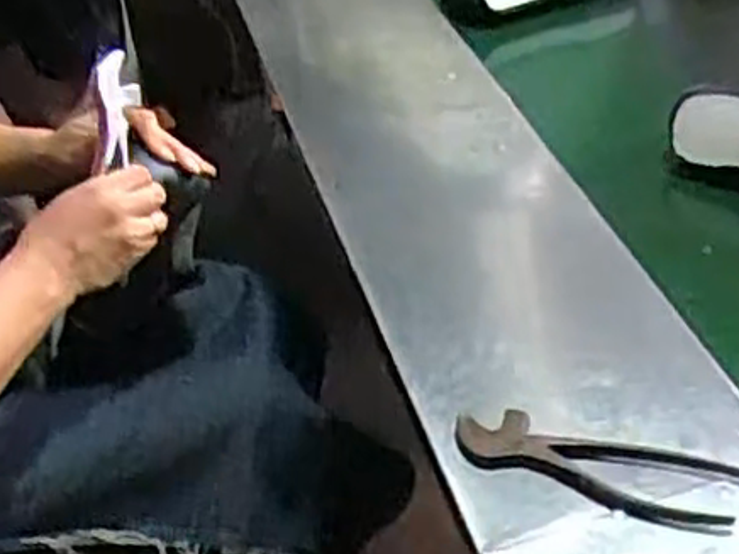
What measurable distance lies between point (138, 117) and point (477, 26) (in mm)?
514

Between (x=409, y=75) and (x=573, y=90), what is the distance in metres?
0.370

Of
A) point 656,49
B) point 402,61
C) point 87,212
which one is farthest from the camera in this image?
point 656,49

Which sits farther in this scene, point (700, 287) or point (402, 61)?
point (402, 61)

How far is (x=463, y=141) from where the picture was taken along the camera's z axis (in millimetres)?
1170

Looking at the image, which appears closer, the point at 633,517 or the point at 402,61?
the point at 633,517

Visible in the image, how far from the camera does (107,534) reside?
1034mm

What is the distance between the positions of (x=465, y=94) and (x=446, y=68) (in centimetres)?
4.6

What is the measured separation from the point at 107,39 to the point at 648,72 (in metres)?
1.119

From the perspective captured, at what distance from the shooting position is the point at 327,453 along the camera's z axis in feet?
3.670

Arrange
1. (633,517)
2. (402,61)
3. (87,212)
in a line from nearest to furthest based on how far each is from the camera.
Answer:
(633,517)
(87,212)
(402,61)

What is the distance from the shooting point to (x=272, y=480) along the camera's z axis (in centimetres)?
110.7

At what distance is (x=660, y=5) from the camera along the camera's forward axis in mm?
1478

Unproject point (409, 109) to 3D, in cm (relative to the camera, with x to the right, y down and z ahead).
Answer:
(4.3, -17.9, 122.0)

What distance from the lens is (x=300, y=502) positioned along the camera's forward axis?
111.5 cm

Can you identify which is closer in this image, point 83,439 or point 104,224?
point 104,224

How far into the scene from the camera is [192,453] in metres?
1.086

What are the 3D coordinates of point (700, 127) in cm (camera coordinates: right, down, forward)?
(31.1, -14.0, 105.5)

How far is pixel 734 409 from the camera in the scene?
79.6cm

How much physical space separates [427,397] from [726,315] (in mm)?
268

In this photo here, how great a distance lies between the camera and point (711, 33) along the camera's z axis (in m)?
1.522

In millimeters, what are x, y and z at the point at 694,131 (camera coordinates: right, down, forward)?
(306, -138, 1060)

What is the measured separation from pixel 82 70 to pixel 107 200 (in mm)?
1321
